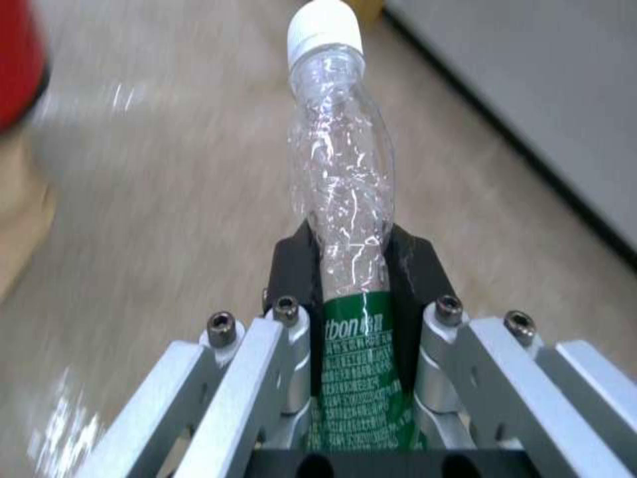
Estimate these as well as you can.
Could you check which is nearer to the camera, pixel 130,182 or pixel 280,52?
(A) pixel 130,182
(B) pixel 280,52
A

What's the distance to pixel 171,74 from the camera position?
(A) 0.106 m
(B) 0.184 m
(C) 0.321 m
(D) 0.561 m
D

Can you tell how far pixel 28,277 is from the camera?
(A) 0.549 m
(B) 0.316 m
(C) 0.955 m
(D) 0.182 m
B

